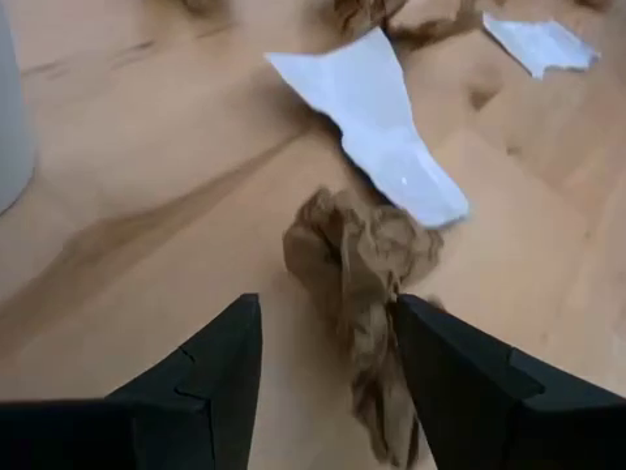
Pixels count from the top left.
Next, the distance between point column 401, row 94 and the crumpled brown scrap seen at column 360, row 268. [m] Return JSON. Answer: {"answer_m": 0.136}
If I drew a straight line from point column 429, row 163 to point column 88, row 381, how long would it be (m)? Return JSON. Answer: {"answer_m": 0.166}
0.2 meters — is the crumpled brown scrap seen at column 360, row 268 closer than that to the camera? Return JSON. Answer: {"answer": true}
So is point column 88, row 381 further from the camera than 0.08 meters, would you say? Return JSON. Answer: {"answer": true}
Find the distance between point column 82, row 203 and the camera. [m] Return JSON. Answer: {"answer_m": 0.138}
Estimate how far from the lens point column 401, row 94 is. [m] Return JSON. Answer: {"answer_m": 0.219}
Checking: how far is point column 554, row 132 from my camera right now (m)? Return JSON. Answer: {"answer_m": 0.264}
